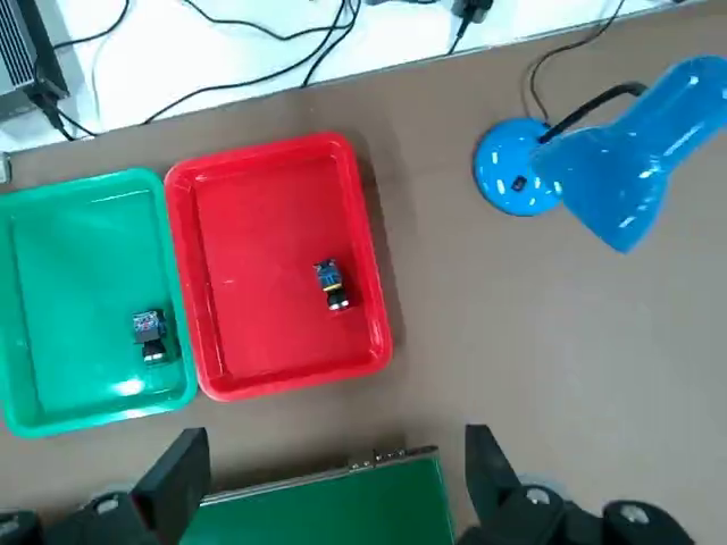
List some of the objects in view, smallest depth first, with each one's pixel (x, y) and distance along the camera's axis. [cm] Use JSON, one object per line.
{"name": "blue desk lamp", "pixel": [613, 177], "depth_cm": 31.8}
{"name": "green board", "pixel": [400, 503], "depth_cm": 53.7}
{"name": "small toy car", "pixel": [328, 275], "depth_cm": 58.1}
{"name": "small toy car", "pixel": [150, 327], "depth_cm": 58.6}
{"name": "green plastic tray", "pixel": [78, 258], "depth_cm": 62.0}
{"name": "red plastic tray", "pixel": [250, 226], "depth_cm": 62.1}

